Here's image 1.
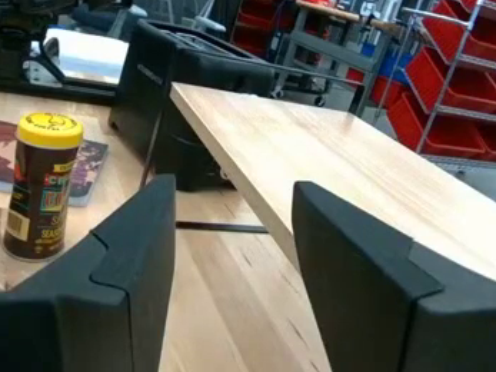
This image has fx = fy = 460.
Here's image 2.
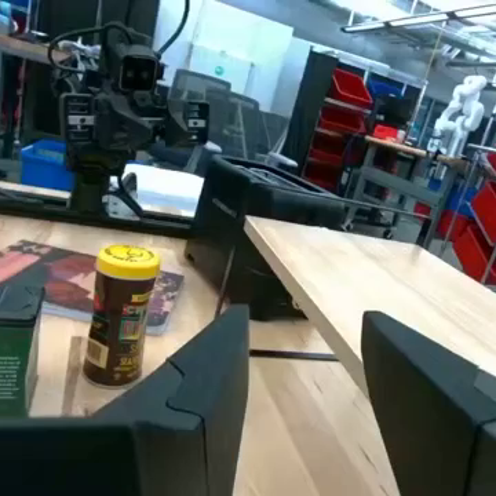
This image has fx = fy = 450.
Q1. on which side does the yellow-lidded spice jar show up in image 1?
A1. left

